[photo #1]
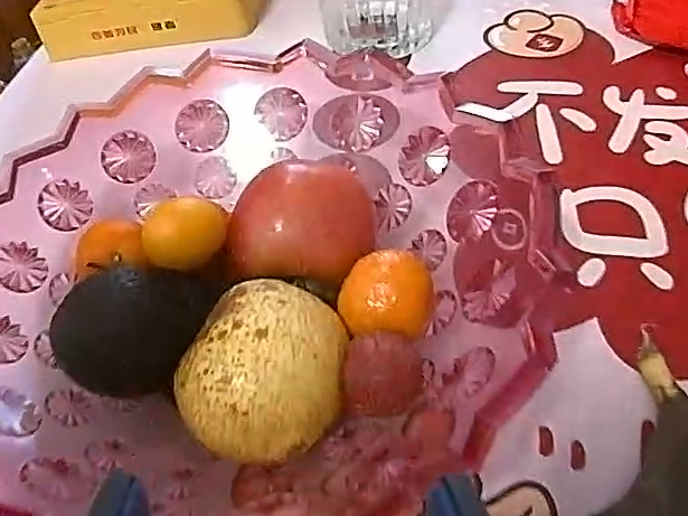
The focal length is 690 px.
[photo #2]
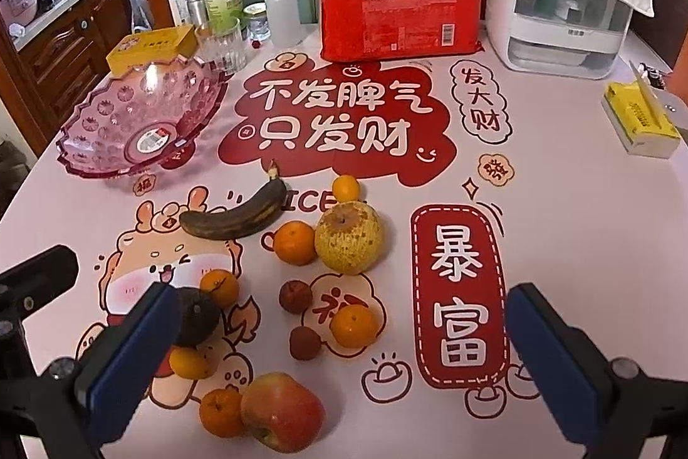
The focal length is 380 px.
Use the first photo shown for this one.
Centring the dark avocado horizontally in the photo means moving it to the right.
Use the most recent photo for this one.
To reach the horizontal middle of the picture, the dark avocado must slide right.
